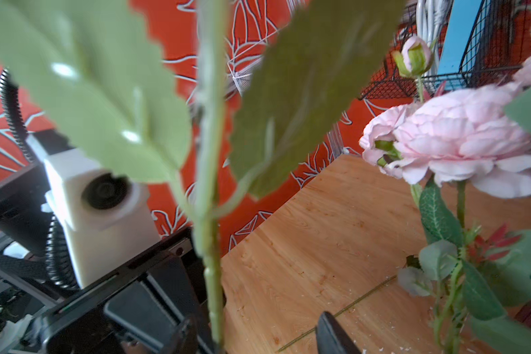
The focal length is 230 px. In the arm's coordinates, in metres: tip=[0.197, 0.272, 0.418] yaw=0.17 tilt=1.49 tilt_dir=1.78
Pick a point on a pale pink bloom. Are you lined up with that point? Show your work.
Pale pink bloom: at (459, 139)
Where the gripper would land if lowered straight down: below the image
Error right in the image ≈ 0.120 m
Error up in the image ≈ 0.062 m
Image right, in the arm's axes = (cos(yaw), sin(yaw)) = (cos(0.17), sin(0.17)) = (0.986, 0.169)
Image up, in the arm's axes = (-sin(yaw), cos(yaw)) = (-0.169, 0.986)
Move = error right * image right + error up * image up = 0.120 * (0.986, 0.169) + 0.062 * (-0.169, 0.986) = (0.108, 0.081) m
New position = tip + move = (0.197, 0.272) + (0.108, 0.081) = (0.305, 0.353) m
Length of the move = sqrt(0.108^2 + 0.081^2) = 0.135 m
Lined up (within 0.02 m)? 0.135 >= 0.02, so no
